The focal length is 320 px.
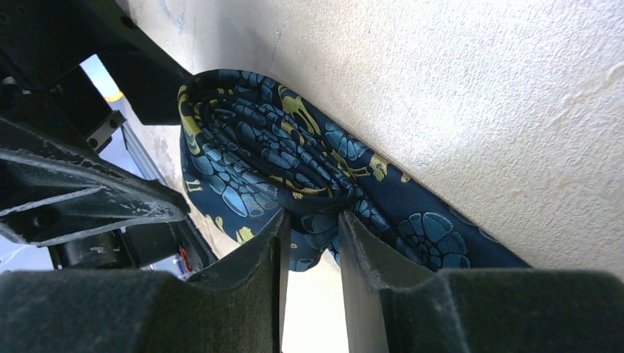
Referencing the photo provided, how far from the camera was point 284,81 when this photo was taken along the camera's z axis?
0.567ft

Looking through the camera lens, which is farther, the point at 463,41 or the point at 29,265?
the point at 29,265

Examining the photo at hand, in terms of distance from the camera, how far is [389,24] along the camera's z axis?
0.114 m

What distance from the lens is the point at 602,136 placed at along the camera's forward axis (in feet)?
0.256

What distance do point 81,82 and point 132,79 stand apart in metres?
0.033

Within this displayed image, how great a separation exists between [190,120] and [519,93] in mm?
130

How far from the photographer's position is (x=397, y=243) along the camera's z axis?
0.131m

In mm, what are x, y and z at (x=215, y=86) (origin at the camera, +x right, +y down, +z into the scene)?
(-56, -52, 174)

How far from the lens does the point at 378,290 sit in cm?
5.4

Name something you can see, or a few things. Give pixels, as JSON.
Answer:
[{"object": "navy tie", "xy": [294, 162]}]

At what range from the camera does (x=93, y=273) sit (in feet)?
0.114

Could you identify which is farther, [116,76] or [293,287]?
[293,287]

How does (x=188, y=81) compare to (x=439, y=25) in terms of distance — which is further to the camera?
(x=188, y=81)

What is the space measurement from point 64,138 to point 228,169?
97 millimetres

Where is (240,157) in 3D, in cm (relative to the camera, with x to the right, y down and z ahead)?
(-3.6, -1.2, 15.0)

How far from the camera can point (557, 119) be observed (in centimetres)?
8.4

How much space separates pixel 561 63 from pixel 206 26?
0.218 metres

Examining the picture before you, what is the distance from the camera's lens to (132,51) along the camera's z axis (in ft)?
0.581
